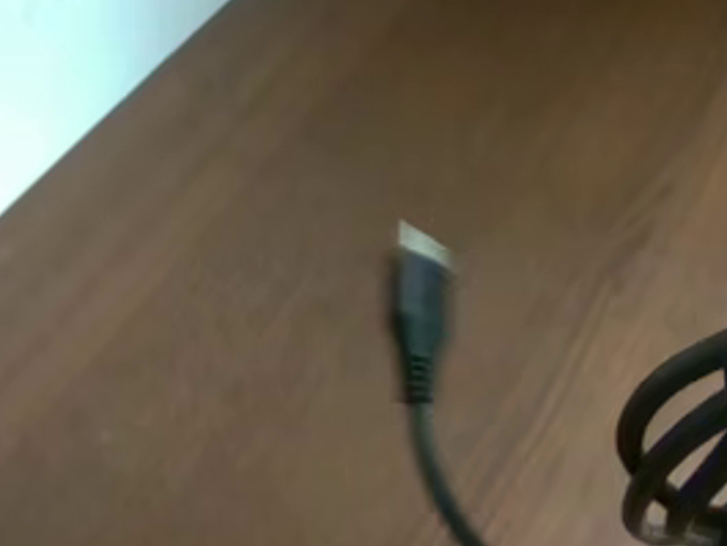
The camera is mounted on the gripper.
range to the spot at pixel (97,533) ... 497 millimetres
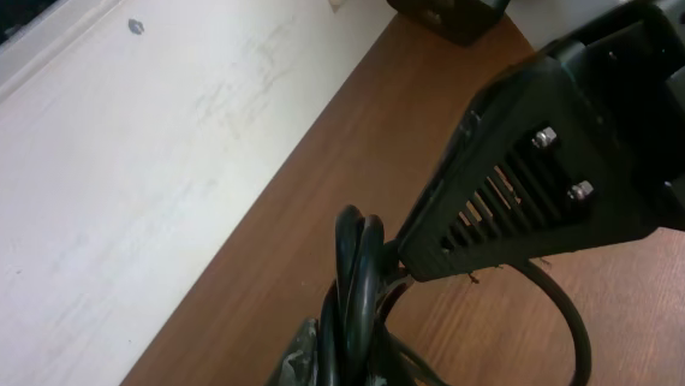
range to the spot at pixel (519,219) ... 129 millimetres
